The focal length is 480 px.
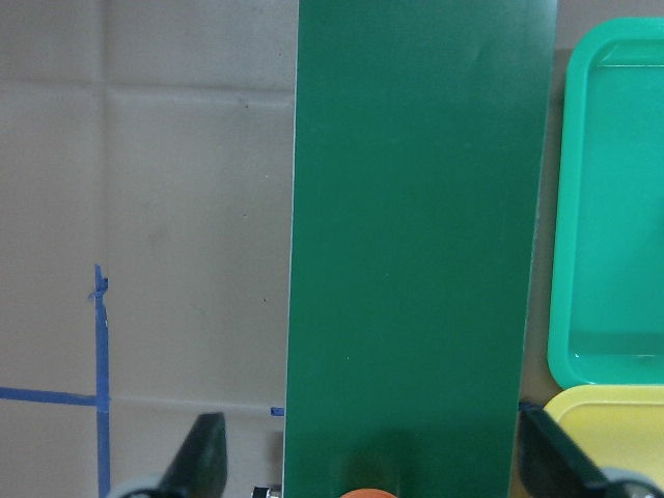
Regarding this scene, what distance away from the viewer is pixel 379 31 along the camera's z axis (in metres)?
0.276

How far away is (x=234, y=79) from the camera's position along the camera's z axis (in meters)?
0.353

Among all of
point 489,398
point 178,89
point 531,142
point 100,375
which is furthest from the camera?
point 100,375

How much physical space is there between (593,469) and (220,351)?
0.310 metres

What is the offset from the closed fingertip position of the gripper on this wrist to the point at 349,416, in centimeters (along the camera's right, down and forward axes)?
(-0.4, 5.0, 14.8)

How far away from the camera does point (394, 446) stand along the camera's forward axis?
309 millimetres

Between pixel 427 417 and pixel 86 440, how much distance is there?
283 mm

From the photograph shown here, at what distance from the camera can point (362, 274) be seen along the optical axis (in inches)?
11.65

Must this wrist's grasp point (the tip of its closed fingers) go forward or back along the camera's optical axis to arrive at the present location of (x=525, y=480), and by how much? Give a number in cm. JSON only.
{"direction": "back", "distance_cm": 1.8}

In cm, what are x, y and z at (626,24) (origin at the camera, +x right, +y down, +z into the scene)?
(18.7, -14.4, 30.9)

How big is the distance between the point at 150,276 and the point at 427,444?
23.8 centimetres

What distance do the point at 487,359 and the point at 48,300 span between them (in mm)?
335

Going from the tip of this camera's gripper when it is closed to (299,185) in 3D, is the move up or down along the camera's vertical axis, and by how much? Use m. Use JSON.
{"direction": "up", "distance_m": 0.097}

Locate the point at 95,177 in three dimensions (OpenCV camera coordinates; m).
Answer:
(-0.185, -0.052, 0.366)

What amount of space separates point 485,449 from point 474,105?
215mm

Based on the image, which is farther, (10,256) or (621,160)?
(10,256)

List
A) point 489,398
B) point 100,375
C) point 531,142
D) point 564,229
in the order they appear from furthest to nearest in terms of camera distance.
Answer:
1. point 100,375
2. point 564,229
3. point 489,398
4. point 531,142

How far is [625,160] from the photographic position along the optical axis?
34.7 cm

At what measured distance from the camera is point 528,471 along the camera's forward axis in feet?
0.454

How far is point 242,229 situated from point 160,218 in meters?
0.064

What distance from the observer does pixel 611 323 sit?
36.3 centimetres

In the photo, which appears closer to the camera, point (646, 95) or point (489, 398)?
point (489, 398)

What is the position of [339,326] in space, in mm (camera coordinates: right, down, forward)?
(1, 50, 300)

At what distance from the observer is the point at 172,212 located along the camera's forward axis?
367mm

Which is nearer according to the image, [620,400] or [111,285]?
[620,400]

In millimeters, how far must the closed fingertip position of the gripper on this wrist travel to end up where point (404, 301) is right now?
143

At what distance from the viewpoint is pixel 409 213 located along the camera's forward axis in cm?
29.0
